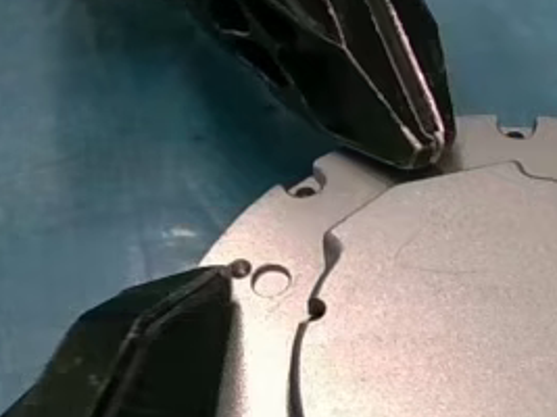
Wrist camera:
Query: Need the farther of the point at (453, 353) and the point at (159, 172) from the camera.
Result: the point at (159, 172)
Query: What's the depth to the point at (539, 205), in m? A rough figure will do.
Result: 0.10m
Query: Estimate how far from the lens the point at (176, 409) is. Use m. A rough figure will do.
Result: 0.08m
